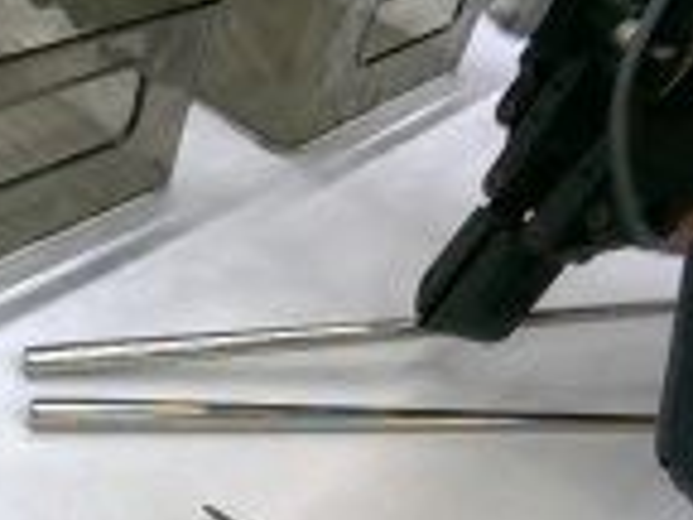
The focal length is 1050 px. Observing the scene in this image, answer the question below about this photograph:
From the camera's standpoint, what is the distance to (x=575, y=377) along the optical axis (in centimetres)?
36.4

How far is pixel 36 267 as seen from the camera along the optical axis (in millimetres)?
321

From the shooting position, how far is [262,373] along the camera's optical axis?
318 millimetres

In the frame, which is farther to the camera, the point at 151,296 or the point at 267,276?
the point at 267,276

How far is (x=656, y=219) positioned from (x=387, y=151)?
0.182m

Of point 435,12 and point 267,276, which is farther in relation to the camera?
point 435,12

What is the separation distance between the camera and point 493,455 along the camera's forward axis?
1.059ft

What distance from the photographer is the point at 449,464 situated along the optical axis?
313mm

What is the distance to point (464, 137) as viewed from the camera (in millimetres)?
473

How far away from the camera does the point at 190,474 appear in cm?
27.9

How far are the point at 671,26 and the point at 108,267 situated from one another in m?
0.179

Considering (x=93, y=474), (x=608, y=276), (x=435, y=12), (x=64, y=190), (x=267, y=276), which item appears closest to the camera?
(x=93, y=474)

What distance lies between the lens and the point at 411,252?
0.391 meters

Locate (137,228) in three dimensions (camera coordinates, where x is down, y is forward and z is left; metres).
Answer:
(-0.011, 0.354, 0.072)

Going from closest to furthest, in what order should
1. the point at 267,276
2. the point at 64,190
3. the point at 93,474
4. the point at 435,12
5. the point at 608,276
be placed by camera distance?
the point at 93,474, the point at 64,190, the point at 267,276, the point at 608,276, the point at 435,12

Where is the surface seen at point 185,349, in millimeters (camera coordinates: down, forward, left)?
(27, 311, 49)

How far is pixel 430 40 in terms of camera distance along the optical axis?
472 millimetres

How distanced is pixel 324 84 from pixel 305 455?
6.51 inches

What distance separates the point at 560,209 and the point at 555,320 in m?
0.097

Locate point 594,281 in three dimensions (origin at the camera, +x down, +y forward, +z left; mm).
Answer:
(8, 412, -90)

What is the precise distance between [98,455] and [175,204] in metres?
0.120
